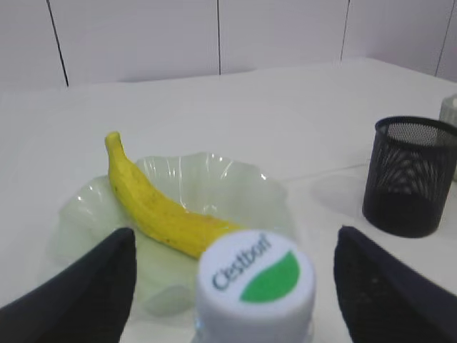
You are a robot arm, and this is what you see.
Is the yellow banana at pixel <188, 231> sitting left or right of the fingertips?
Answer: left
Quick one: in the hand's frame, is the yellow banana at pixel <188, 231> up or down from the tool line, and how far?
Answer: 4.3 in down
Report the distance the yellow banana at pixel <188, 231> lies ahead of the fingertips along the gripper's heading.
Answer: 7.2 in
